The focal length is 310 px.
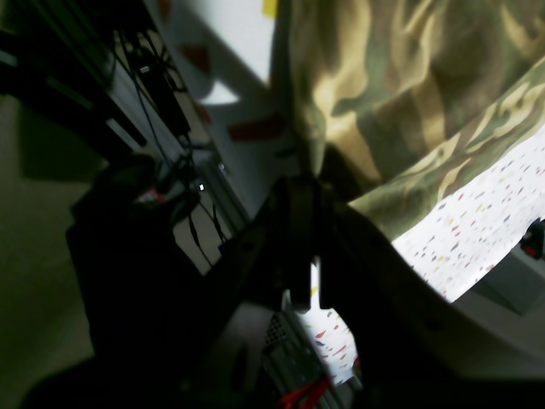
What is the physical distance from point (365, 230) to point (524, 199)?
43.0cm

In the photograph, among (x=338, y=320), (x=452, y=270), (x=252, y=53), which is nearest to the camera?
(x=252, y=53)

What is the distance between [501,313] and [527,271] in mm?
285

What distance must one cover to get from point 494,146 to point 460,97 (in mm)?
90

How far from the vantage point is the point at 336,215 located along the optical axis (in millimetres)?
91

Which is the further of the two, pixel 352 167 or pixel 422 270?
pixel 422 270

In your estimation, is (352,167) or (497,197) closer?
(352,167)

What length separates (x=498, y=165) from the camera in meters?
0.258

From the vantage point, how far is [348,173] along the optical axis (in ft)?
0.420

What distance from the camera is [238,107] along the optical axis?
111 millimetres

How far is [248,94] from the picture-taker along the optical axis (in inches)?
4.29

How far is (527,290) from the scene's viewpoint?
4.719 feet

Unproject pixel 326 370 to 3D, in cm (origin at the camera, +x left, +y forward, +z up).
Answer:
(-7.0, 39.1, -21.2)

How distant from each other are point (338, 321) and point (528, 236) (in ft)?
1.572

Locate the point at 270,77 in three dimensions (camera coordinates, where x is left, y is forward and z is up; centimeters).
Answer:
(0.0, 10.8, 4.4)

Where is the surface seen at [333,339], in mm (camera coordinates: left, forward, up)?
(-63, 312, -138)

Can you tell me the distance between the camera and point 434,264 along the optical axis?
1.136ft

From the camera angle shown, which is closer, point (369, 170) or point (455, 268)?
point (369, 170)

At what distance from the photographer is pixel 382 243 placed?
7.8 cm

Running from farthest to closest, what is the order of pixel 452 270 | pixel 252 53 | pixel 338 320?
1. pixel 452 270
2. pixel 338 320
3. pixel 252 53

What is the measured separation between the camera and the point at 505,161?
26.0 centimetres

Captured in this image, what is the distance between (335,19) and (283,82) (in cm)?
2.6

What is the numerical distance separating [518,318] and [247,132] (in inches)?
77.43
